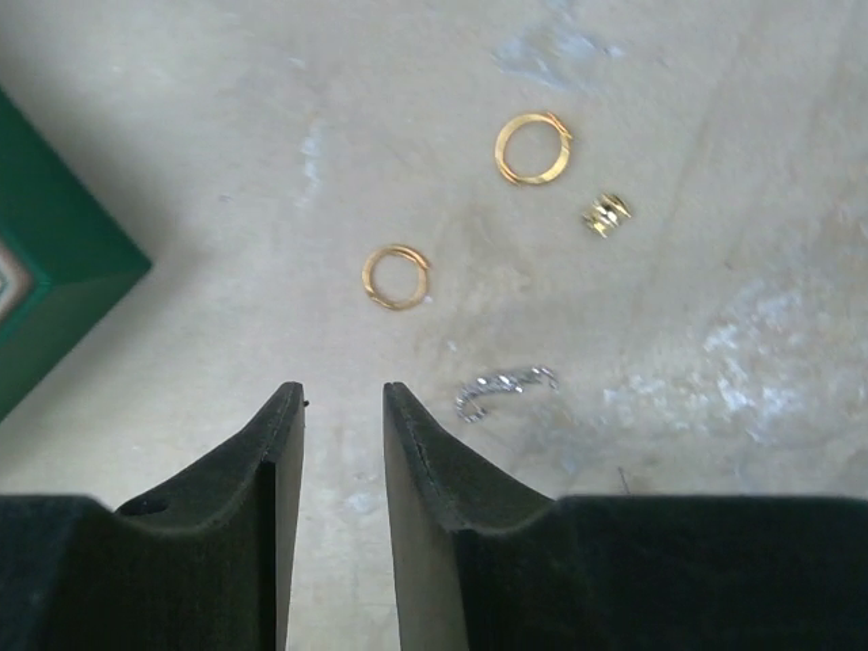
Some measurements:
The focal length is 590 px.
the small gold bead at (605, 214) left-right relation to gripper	right
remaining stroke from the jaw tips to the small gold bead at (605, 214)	7cm
